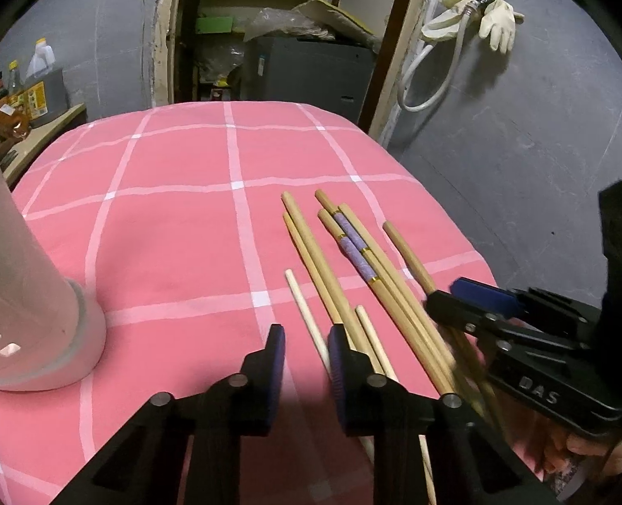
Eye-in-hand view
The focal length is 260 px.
the depth at the pink checked cloth at (x=171, y=237) in cm? 14.6 cm from the camera.
Depth-wise, which is further back, the surface at (x=230, y=111) or the surface at (x=268, y=308)? My answer is the surface at (x=230, y=111).
Find the depth of the surface at (x=312, y=236). I need it in cm. About 16.7 cm.
Which of the surface at (x=359, y=314) or the surface at (x=199, y=74) is the shorter distance from the camera? The surface at (x=359, y=314).
How far is the surface at (x=230, y=111) from the pink checked cloth at (x=171, y=237) in cm? Best guess: 21.9 cm.
Report the depth value at the surface at (x=134, y=281). I need it in cm. Close to 12.1 cm.
camera to the surface at (x=194, y=290) distance pls
I need it in cm. Approximately 12.9 cm.
